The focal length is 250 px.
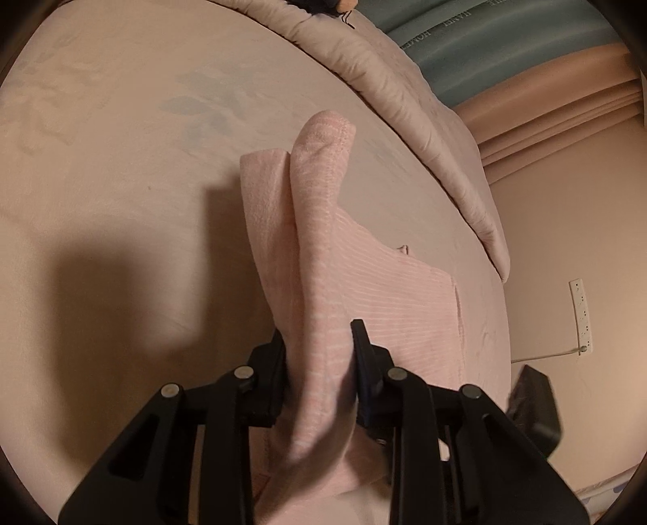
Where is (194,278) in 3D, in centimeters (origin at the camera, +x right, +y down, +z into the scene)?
(-7.1, 0.7, 12.5)

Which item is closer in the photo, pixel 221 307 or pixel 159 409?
pixel 159 409

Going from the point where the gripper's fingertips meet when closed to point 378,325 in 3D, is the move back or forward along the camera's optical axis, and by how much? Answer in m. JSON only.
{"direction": "forward", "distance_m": 0.055}

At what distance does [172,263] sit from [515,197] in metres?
1.534

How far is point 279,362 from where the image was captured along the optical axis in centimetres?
8.3

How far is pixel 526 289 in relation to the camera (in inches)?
36.16

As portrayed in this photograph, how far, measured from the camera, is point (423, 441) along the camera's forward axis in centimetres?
4.6

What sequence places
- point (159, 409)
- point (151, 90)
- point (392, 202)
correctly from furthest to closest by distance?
point (392, 202)
point (151, 90)
point (159, 409)

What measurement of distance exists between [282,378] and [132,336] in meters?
0.081

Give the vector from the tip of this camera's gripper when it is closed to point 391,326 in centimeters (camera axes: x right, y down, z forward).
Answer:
(5.7, 1.6, 6.4)

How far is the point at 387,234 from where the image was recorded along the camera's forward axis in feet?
0.855

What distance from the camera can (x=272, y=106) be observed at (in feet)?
0.666

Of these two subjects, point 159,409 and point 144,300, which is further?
point 144,300

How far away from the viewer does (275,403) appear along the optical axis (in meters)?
0.068

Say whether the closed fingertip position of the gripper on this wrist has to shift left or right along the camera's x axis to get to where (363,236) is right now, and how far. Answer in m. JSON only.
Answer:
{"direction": "right", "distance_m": 0.035}

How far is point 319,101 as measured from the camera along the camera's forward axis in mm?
258

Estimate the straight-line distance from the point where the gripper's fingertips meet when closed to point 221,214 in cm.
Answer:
9.3

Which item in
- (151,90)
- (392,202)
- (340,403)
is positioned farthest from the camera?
(392,202)

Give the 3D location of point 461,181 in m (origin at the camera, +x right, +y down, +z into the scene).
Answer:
(0.313, -0.188, 0.471)

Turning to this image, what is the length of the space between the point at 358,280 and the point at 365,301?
1.7 cm

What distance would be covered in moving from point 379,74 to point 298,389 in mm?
463

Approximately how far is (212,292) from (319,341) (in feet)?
0.252

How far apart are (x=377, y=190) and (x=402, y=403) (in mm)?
255

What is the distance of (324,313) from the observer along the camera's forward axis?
0.087m

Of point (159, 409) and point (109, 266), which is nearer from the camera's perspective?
point (159, 409)

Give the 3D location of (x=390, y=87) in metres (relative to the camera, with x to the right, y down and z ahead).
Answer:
(0.122, -0.316, 0.345)

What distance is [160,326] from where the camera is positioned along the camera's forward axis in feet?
0.342
